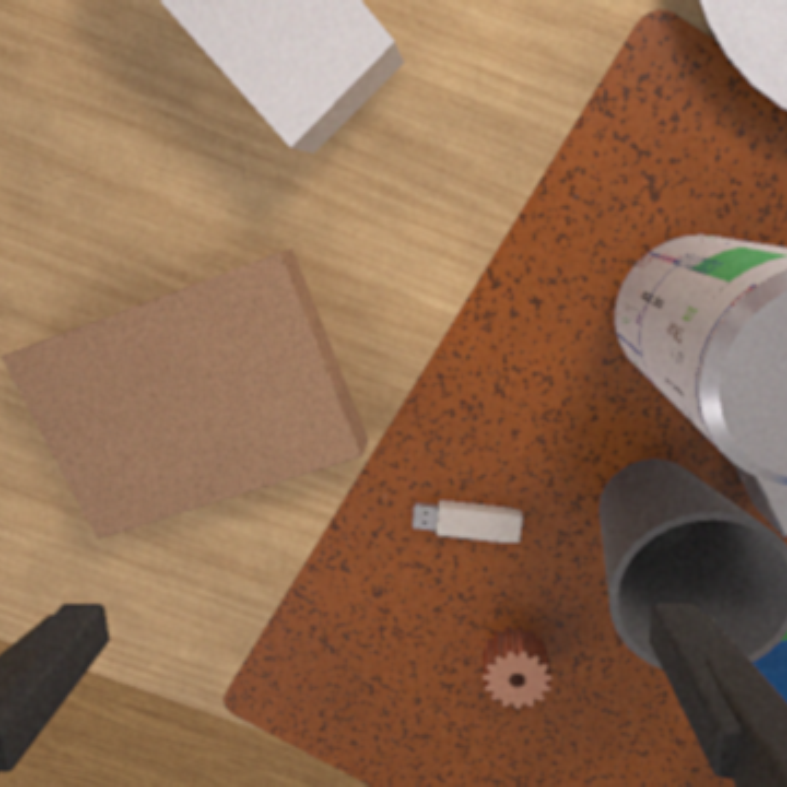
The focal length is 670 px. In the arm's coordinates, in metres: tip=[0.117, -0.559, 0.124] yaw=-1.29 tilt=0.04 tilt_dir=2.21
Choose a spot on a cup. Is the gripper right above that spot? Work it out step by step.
Cup: pixel (691, 558)
Spot straight below the gripper: (436, 336)
Error right in the image ≈ 0.119 m
Error up in the image ≈ -0.102 m
Image right, in the arm's axes = (cos(yaw), sin(yaw)) = (cos(-1.29), sin(-1.29)) = (0.277, -0.961)
Image up, in the arm's axes = (-sin(yaw), cos(yaw)) = (0.961, 0.277)
Move = error right * image right + error up * image up = 0.119 * (0.277, -0.961) + (-0.102) * (0.961, 0.277) = (-0.065, -0.143) m
Goal = tip + move = (0.117, -0.559) + (-0.065, -0.143) = (0.052, -0.702) m
Distance to move = sqrt((-0.065)^2 + (-0.143)^2) = 0.157 m
Lined up (within 0.02 m)? 0.157 >= 0.02, so no
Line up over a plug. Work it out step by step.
Plug: pixel (468, 521)
Spot straight below the gripper: (436, 336)
Error right in the image ≈ 0.015 m
Error up in the image ≈ -0.090 m
Image right, in the arm's axes = (cos(yaw), sin(yaw)) = (cos(-1.29), sin(-1.29)) = (0.277, -0.961)
Image up, in the arm's axes = (-sin(yaw), cos(yaw)) = (0.961, 0.277)
Move = error right * image right + error up * image up = 0.015 * (0.277, -0.961) + (-0.090) * (0.961, 0.277) = (-0.082, -0.039) m
Goal = tip + move = (0.117, -0.559) + (-0.082, -0.039) = (0.035, -0.598) m
Distance to move = sqrt((-0.082)^2 + (-0.039)^2) = 0.091 m
Lined up before the move (within 0.02 m)? 0.091 >= 0.02, so no
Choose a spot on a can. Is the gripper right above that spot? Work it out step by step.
Can: pixel (785, 353)
Spot straight below the gripper: (436, 336)
Error right in the image ≈ 0.100 m
Error up in the image ≈ 0.020 m, after correcting for the viewing angle (in raw pixels, the point is below the landing spot)
Image right, in the arm's axes = (cos(yaw), sin(yaw)) = (cos(-1.29), sin(-1.29)) = (0.277, -0.961)
Image up, in the arm's axes = (-sin(yaw), cos(yaw)) = (0.961, 0.277)
Move = error right * image right + error up * image up = 0.100 * (0.277, -0.961) + 0.020 * (0.961, 0.277) = (0.047, -0.091) m
Goal = tip + move = (0.117, -0.559) + (0.047, -0.091) = (0.164, -0.650) m
Distance to move = sqrt(0.047^2 + (-0.091)^2) = 0.102 m
Lined up (within 0.02 m)? 0.102 >= 0.02, so no
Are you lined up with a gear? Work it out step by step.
Gear: pixel (517, 667)
Spot straight below the gripper: (436, 336)
Error right in the image ≈ 0.039 m
Error up in the image ≈ -0.163 m
Image right, in the arm's axes = (cos(yaw), sin(yaw)) = (cos(-1.29), sin(-1.29)) = (0.277, -0.961)
Image up, in the arm's axes = (-sin(yaw), cos(yaw)) = (0.961, 0.277)
Move = error right * image right + error up * image up = 0.039 * (0.277, -0.961) + (-0.163) * (0.961, 0.277) = (-0.146, -0.083) m
Goal = tip + move = (0.117, -0.559) + (-0.146, -0.083) = (-0.029, -0.642) m
Distance to move = sqrt((-0.146)^2 + (-0.083)^2) = 0.168 m
Lined up (within 0.02 m)? 0.168 >= 0.02, so no
